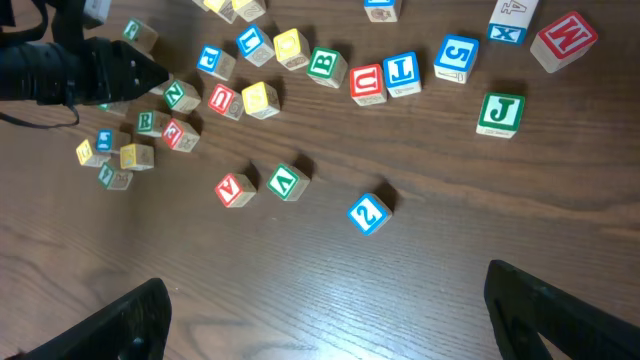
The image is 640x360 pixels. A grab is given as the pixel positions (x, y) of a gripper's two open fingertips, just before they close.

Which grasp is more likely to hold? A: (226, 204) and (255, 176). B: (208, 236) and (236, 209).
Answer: A

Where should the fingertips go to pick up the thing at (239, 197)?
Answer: [[224, 211], [257, 169]]

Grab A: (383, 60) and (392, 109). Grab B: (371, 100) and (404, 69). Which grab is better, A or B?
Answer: A

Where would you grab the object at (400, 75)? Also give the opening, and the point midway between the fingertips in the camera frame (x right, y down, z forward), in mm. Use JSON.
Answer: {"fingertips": [[354, 111], [423, 58]], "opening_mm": 85, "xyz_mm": [73, -95, 330]}

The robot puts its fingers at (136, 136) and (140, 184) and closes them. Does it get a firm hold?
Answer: Yes

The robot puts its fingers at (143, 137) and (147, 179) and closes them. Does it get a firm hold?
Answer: Yes

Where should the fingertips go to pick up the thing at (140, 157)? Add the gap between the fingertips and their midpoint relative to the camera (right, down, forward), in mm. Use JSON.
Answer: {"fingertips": [[138, 179], [145, 137]], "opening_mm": 61, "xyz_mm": [-250, -29, 462]}

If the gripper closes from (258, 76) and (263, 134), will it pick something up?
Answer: Yes

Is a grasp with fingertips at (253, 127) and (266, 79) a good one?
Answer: Yes

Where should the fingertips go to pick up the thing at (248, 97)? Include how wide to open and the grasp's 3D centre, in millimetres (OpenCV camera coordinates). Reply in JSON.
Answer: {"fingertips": [[268, 74], [270, 132]], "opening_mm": 71, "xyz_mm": [-56, -89, 384]}

